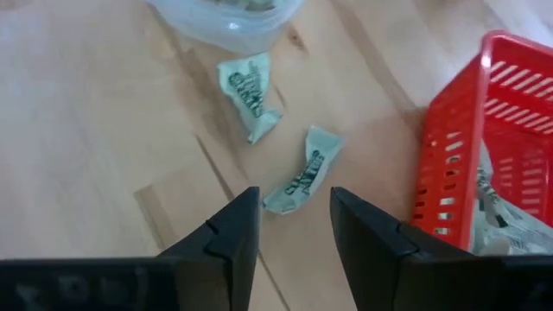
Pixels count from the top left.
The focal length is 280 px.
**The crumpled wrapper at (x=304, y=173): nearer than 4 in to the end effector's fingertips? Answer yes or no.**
Yes

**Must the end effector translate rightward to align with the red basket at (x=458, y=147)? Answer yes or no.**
Yes

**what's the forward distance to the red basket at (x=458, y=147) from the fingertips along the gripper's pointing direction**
1.1 in

